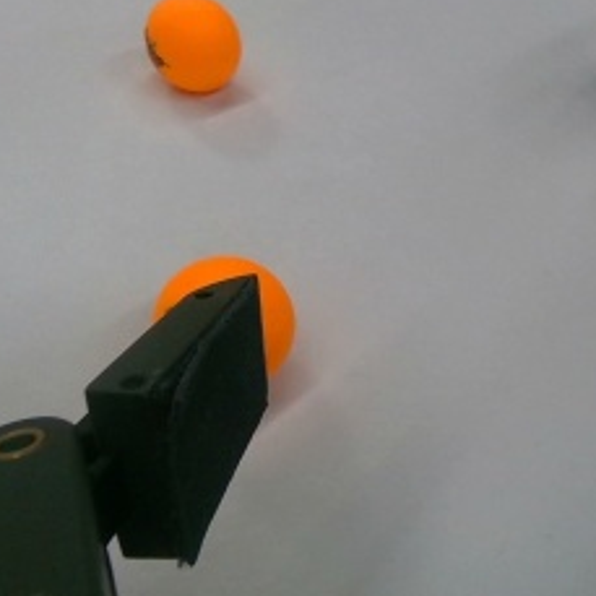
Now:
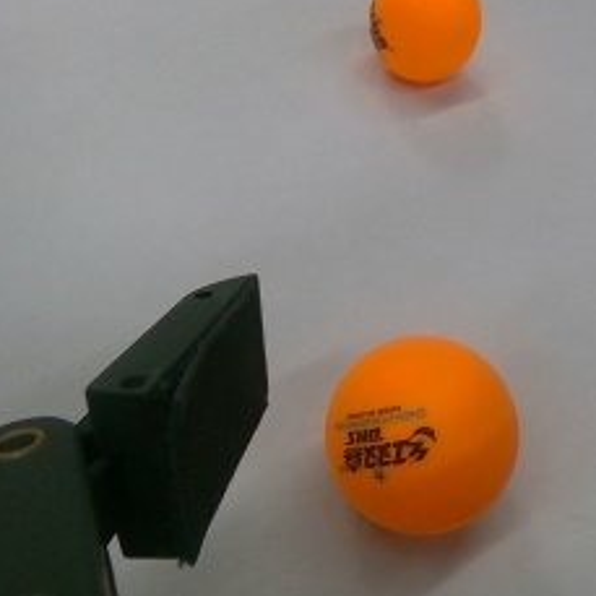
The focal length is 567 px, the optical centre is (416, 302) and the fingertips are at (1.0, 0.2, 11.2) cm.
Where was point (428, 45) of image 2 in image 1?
[199, 61]
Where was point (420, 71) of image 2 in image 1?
[197, 83]
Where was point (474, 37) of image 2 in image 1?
[237, 53]
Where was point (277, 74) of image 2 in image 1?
[68, 93]
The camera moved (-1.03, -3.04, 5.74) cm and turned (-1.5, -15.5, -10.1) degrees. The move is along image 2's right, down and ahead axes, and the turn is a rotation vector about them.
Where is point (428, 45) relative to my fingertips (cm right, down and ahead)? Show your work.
In image 1: (199, 61)
Lens distortion: small, but the point shifts too little to triangulate reliably
Depth ≈ 19.3 cm
Right of the camera = (x - centre x) * depth / focal length = (428 - 416) * 19.3 / 567 = 0.4 cm
Down from the camera = (y - centre y) * depth / focal length = (45 - 302) * 19.3 / 567 = -8.7 cm
Offset = (right, down, depth) - fingertips = (0.4, -8.7, 19.3) - (1.0, 0.2, 11.2) = (-0.6, -8.9, 8.1) cm
Between the fingers? no
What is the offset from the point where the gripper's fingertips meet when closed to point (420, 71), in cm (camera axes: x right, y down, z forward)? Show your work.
In image 1: (197, 83)
Lens distortion: small, but the point shifts too little to triangulate reliably
Depth ≈ 20.1 cm
Right of the camera = (x - centre x) * depth / focal length = (420 - 416) * 20.1 / 567 = 0.1 cm
Down from the camera = (y - centre y) * depth / focal length = (71 - 302) * 20.1 / 567 = -8.2 cm
Offset = (right, down, depth) - fingertips = (0.1, -8.2, 20.1) - (1.0, 0.2, 11.2) = (-0.9, -8.4, 8.9) cm
Between the fingers? no
